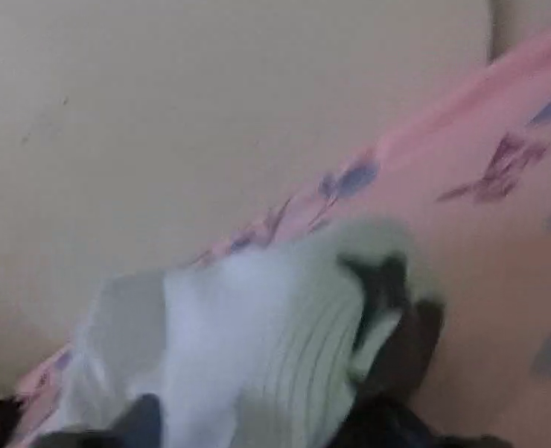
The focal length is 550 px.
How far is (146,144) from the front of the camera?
1.620ft

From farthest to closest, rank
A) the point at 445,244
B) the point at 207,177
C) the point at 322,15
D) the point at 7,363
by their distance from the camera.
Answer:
the point at 7,363 → the point at 207,177 → the point at 322,15 → the point at 445,244

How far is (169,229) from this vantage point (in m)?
0.541

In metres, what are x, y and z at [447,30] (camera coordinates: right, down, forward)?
(0.125, -0.142, 0.373)

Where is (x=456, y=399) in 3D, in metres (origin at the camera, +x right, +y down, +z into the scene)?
(0.064, 0.060, 0.178)

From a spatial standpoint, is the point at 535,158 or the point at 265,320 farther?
the point at 535,158

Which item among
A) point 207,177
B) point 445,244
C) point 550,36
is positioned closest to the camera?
point 445,244

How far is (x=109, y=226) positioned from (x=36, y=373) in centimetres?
28.8

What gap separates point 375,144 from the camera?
0.427 meters

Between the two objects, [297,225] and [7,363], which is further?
[7,363]

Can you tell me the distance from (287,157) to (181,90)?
0.107m

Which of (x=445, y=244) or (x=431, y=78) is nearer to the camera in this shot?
(x=445, y=244)

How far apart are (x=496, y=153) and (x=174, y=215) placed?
1.051 feet

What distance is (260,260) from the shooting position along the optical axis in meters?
0.179

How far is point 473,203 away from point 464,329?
0.095 metres

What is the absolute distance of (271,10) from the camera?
401 mm

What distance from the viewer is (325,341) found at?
143 millimetres

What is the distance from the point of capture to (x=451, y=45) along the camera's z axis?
1.239 feet

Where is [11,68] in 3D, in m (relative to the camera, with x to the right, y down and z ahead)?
(-0.257, -0.159, 0.487)

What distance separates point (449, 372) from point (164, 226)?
391 millimetres

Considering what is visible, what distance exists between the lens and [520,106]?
1.100 ft

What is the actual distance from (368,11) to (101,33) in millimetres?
227

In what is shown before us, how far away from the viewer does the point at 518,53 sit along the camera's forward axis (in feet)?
1.162
